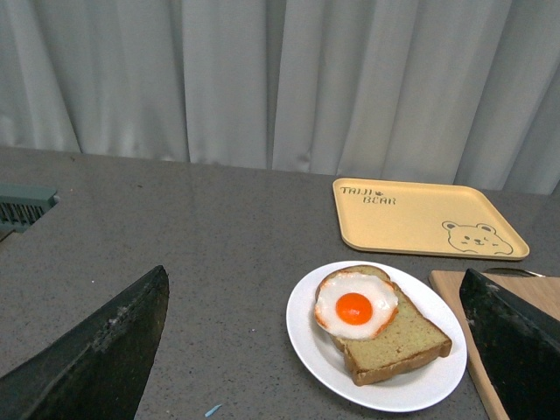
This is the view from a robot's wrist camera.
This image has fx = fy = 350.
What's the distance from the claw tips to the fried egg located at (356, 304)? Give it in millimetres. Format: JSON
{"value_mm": 298}

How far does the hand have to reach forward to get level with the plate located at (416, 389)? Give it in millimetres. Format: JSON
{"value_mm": 129}

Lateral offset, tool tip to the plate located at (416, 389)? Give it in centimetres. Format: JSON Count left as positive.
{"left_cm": -12.4}

